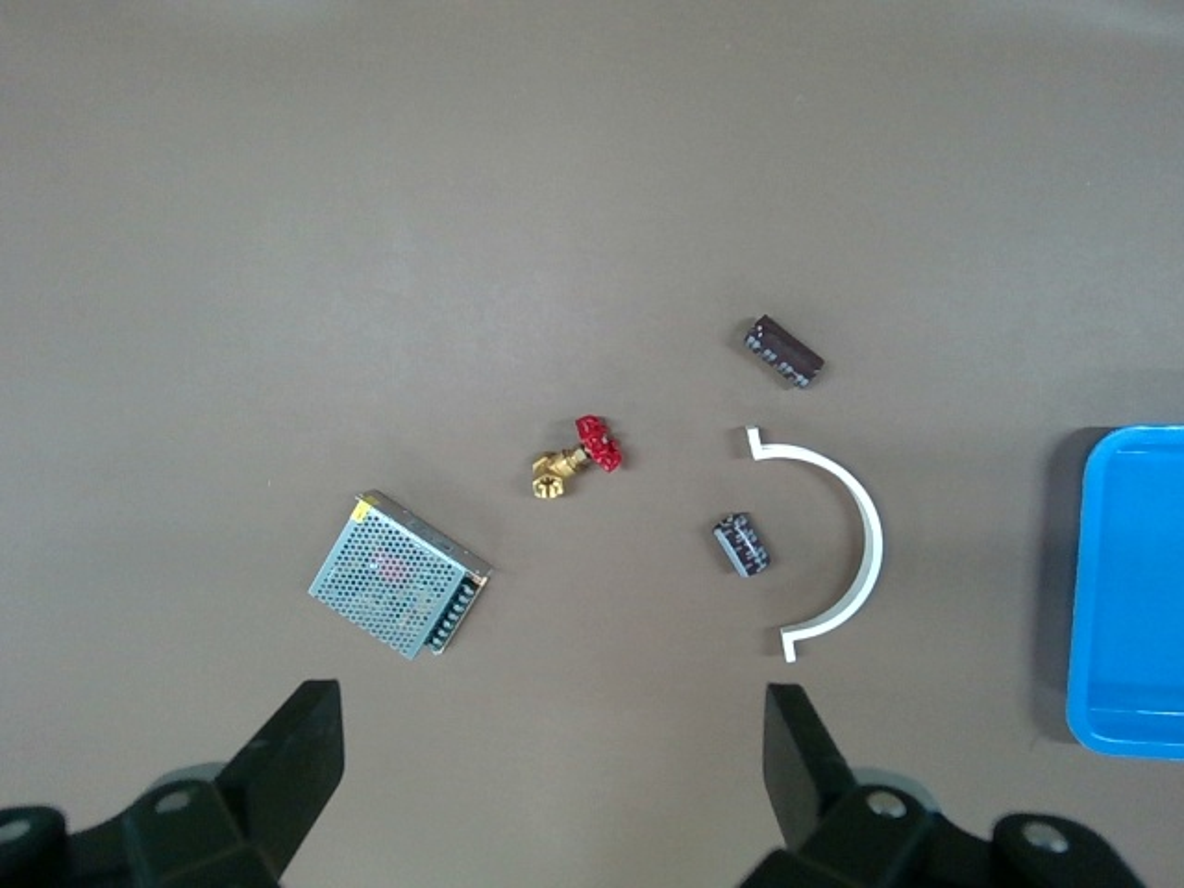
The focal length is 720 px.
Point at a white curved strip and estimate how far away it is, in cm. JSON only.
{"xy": [840, 611], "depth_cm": 58.6}
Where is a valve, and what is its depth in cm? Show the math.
Position in the image: (598, 448)
Opposite edges: (533, 473), (610, 437)
Apparent size = √((610 − 533)² + (473 − 437)²) = 85 px
Physical size ≈ 7.2 cm
Depth = focal length × physical size / apparent size = 720 × 7.2 / 85 = 61.0 cm
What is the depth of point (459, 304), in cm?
61.2
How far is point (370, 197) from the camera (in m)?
0.610
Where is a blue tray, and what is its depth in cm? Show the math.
Position in the image: (1129, 609)
Opposite edges: (1125, 428), (1125, 753)
Apparent size = 753 − 428 = 325 px
Physical size ≈ 25.9 cm
Depth = focal length × physical size / apparent size = 720 × 25.9 / 325 = 57.4 cm
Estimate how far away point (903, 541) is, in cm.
59.5
